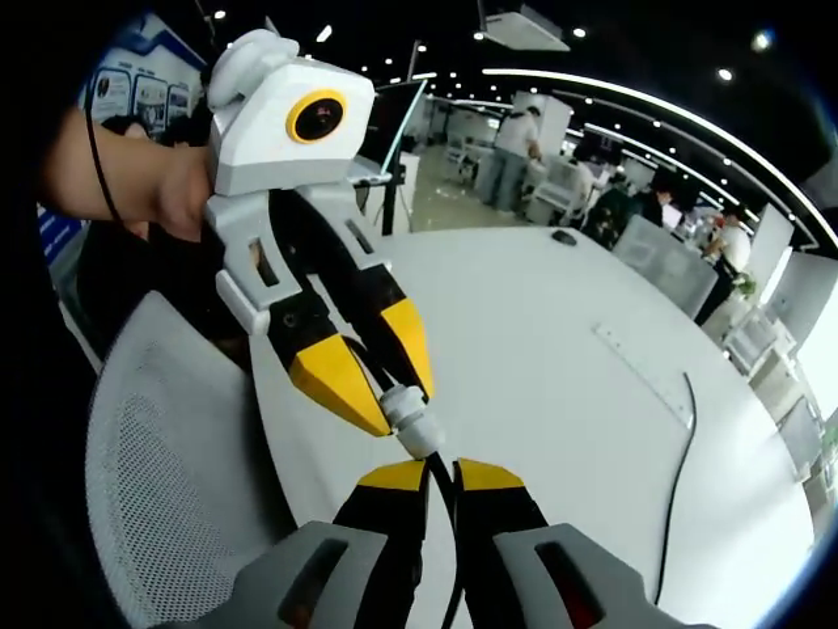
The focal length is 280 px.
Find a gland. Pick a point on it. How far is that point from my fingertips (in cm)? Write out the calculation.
Where the fingertips would meet: pixel (439, 452), depth ≈ 12.5 cm
Gland: pixel (413, 417), depth ≈ 11.2 cm
Forward = object depth - fingertip depth = 11.2 - 12.5 = -1.3 cm
Right of the fingertips ≈ -1.2 cm
Down from the fingertips ≈ -2.3 cm
Straight-line distance = √(forward² + right² + down²) = √((-1.3)² + (-1.2)² + (-2.3)²) = 2.9 cm
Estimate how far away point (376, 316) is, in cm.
12.7
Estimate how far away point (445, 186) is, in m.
3.73
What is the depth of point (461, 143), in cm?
396.5
